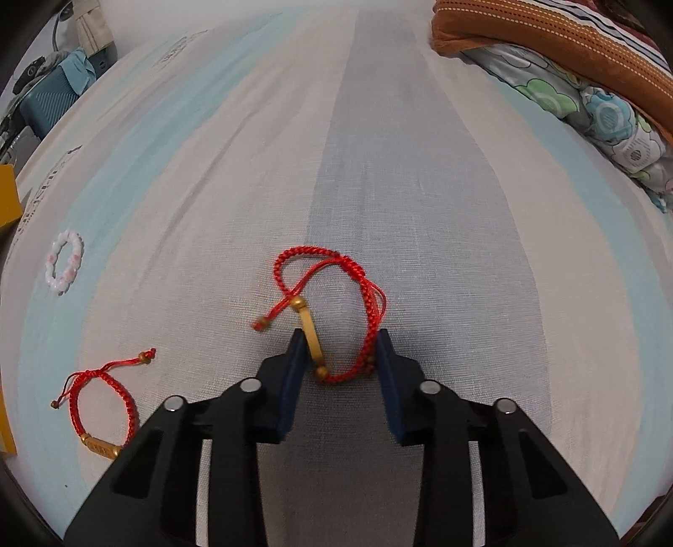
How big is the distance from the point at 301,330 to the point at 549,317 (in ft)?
0.500

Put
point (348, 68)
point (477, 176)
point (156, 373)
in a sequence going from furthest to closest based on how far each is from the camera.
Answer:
point (348, 68) > point (477, 176) > point (156, 373)

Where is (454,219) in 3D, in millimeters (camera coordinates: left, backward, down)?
(-73, -158, -36)

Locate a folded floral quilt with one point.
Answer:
(589,97)

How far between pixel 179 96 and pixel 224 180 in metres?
0.272

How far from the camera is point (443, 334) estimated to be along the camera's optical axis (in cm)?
12.2

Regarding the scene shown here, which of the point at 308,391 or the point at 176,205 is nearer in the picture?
the point at 308,391

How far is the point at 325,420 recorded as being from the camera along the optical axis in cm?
10.2

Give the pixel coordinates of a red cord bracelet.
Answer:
(336, 312)

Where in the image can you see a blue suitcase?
[46, 105]

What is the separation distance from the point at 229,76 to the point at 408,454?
47.7 cm

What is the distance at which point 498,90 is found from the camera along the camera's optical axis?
326mm

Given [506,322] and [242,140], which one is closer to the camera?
[506,322]

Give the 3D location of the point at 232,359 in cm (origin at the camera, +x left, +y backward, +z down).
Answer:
(5.3, -11.1, 4.1)

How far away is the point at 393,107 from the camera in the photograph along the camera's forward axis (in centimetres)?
23.2

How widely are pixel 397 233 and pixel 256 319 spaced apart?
9.2 cm

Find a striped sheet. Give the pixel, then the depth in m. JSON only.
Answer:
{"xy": [378, 177], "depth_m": 0.172}

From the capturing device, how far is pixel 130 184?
17.2 centimetres

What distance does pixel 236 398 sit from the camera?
2.67 inches

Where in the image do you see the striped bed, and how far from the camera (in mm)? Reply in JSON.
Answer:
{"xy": [412, 177], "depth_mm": 175}

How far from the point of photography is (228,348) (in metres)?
0.113

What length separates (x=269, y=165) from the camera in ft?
0.577
